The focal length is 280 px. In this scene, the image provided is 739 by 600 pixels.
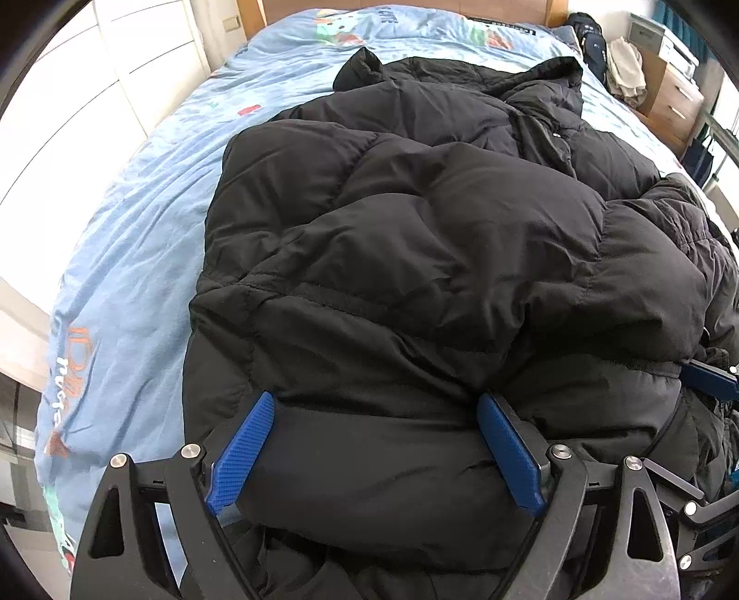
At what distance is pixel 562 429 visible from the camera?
85mm

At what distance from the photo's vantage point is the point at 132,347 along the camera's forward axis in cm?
19.0

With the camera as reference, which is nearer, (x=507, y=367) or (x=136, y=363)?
(x=507, y=367)

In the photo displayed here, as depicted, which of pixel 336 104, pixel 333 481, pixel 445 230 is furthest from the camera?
pixel 336 104

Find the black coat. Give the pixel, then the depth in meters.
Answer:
[439,221], 0.108 meters

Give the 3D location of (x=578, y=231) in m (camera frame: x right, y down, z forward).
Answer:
(0.082, -0.033, 0.089)

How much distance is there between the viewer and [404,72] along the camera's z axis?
286mm

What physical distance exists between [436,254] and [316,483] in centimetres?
9.2

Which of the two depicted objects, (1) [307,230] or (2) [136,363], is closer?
(1) [307,230]

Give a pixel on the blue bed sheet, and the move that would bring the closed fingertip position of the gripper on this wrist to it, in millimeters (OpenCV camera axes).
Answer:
[139,240], offset (-287, -123, 117)

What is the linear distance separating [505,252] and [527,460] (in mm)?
70

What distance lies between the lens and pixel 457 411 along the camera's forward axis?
0.105 meters

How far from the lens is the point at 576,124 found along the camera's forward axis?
0.177 meters

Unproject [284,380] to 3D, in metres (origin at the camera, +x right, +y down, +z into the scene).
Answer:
(-0.037, 0.028, 0.111)

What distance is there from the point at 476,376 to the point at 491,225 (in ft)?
0.187

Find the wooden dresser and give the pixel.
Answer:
(675, 97)

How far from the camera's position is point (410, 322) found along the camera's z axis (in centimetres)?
10.3

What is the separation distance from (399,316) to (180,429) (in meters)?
0.178

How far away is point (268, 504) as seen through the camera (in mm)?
81

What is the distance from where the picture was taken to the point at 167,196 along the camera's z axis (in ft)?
0.891
